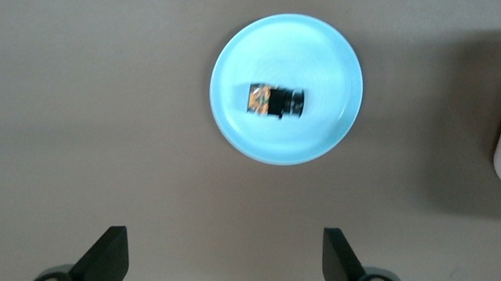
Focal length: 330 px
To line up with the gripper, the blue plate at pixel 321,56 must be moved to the left in this image.
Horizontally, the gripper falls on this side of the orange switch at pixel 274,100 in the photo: left
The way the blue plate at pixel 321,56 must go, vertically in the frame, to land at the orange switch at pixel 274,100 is down.
